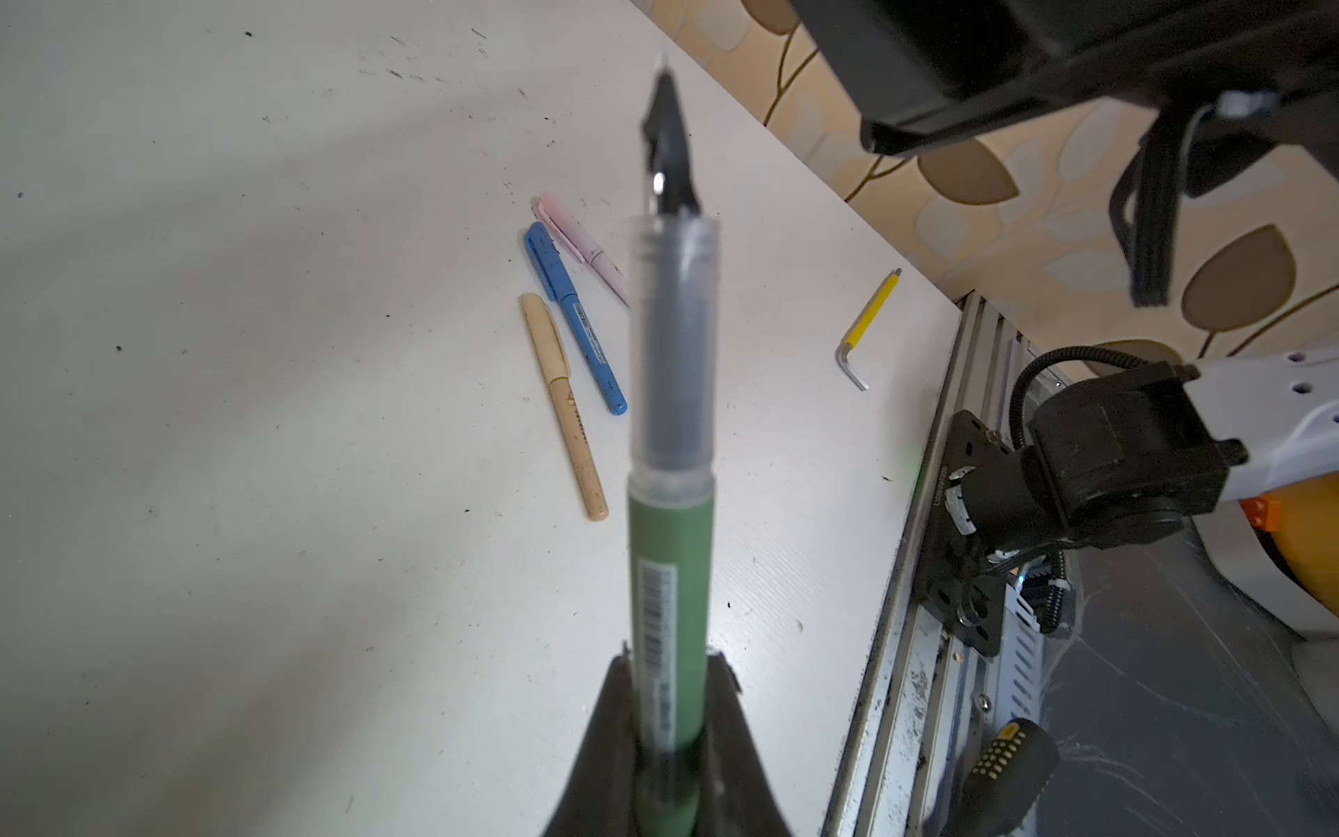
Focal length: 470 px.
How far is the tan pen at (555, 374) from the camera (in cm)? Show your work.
Real size ≈ 13.9 cm
Endpoints: (531, 294), (601, 519)
Size in the image = √((601 - 531)² + (519 - 294)²) = 236 px
Depth = focal length × real size / size in the image = 470 × 13.9 / 236 = 27.7 cm
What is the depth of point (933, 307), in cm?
51.0
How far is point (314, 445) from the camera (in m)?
0.217
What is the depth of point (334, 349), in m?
0.239
